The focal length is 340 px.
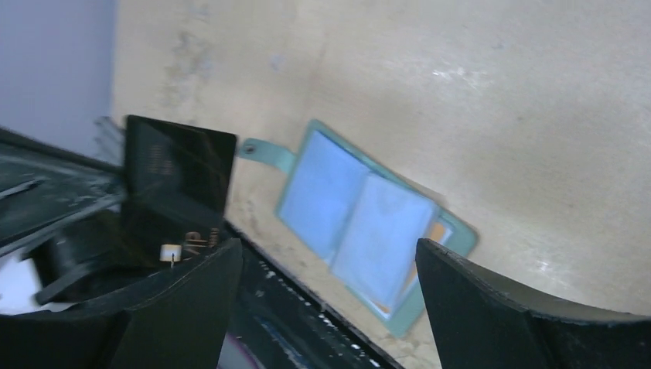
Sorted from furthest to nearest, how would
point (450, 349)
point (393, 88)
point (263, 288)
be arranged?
point (263, 288), point (393, 88), point (450, 349)

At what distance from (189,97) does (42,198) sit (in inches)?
10.71

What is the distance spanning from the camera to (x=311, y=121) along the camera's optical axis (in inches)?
11.39

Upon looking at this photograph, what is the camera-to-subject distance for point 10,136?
157mm

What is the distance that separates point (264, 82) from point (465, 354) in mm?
285

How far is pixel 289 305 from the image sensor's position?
334 mm

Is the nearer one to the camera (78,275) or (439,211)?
(439,211)

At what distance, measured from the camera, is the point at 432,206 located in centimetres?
22.8

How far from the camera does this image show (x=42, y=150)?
0.157 metres

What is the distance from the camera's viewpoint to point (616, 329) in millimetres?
43

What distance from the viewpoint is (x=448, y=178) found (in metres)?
0.223

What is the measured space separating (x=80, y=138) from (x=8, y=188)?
0.495 metres

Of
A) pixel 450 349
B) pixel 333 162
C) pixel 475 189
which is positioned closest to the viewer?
pixel 450 349

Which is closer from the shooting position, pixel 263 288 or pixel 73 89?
pixel 263 288

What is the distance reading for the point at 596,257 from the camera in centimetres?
17.7

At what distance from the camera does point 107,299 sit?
77 millimetres

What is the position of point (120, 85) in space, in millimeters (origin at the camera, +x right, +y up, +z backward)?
(-308, 149, -510)

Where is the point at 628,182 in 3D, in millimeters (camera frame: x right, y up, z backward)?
(154, 1, -166)

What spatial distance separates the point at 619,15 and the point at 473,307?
172 mm

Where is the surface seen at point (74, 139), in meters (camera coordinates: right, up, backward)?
(-0.410, 0.073, -0.552)

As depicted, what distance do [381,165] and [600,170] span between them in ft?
0.428

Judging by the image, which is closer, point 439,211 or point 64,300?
point 439,211

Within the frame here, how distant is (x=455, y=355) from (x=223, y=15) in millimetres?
360
